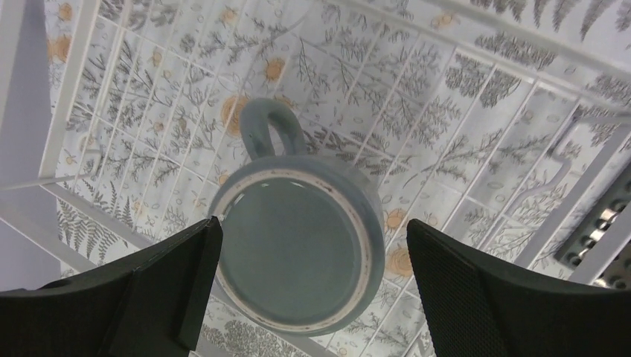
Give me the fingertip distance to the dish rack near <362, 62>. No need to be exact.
Measured from the fingertips, the dish rack near <362, 62> is 0.17 m away.
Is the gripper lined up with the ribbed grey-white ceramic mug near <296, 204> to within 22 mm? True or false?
True.
